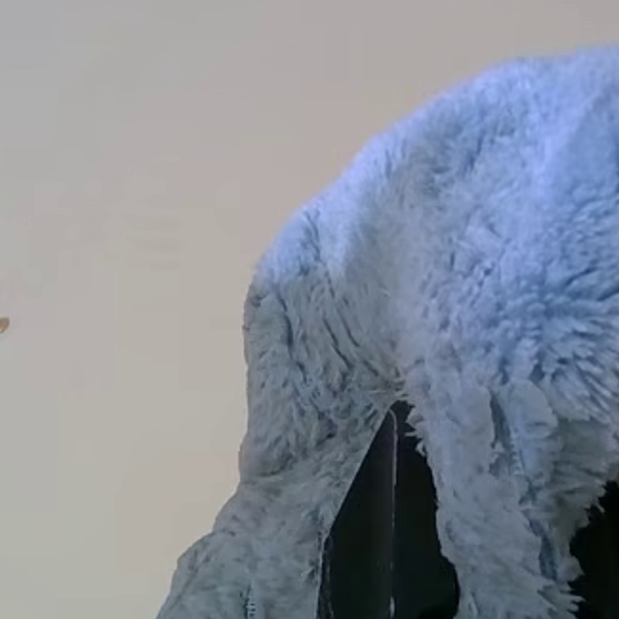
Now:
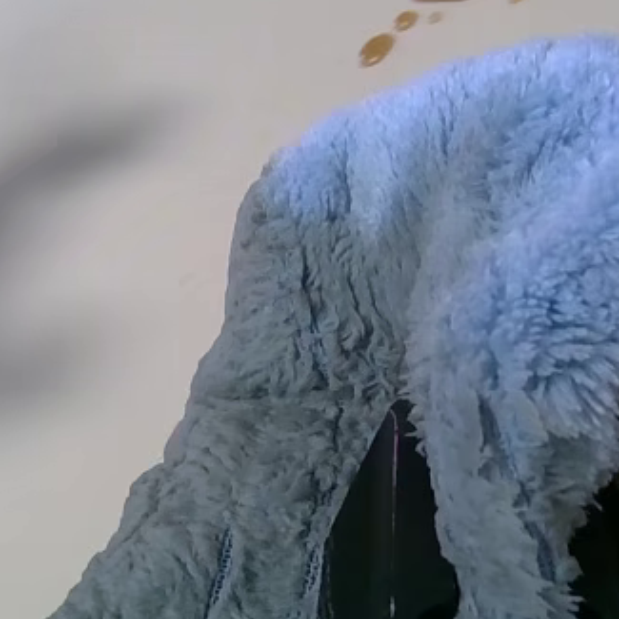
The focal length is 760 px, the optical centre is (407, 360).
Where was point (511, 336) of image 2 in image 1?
moved
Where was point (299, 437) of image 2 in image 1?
moved
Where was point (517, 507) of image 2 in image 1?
moved
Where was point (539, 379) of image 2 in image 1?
moved
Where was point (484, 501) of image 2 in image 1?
moved
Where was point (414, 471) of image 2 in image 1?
on the gripper
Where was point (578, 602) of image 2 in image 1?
on the gripper
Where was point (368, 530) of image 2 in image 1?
on the gripper
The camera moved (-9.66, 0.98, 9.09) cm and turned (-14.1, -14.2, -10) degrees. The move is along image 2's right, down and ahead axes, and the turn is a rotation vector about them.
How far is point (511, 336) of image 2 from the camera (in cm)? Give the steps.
Match in image 1: it moved, so can't triangulate
Depth by eye ≈ 9.0 cm
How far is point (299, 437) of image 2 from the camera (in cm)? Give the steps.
Match in image 1: it moved, so can't triangulate
Depth by eye ≈ 12.6 cm
